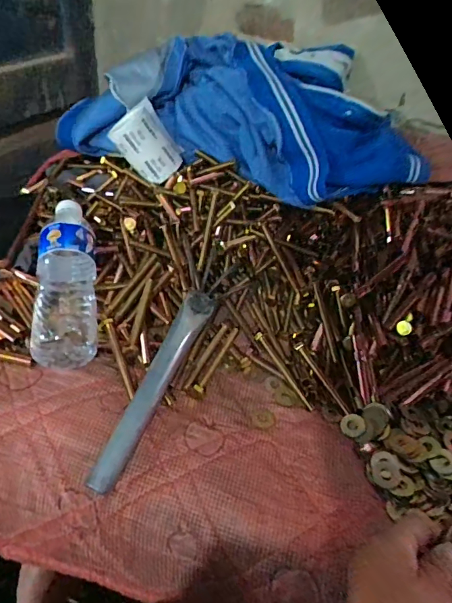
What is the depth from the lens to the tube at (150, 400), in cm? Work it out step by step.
Edges: (206, 294), (94, 491)
Actual size parallel to the image plane ≈ 22.6 cm
Size in pixels = √((206 - 94)² + (491 - 294)²) = 227 px
Focal length ≈ 430 px
Distance from the camera = focal length × actual size / size in pixels = 430 × 22.6 / 227 = 42.8 cm
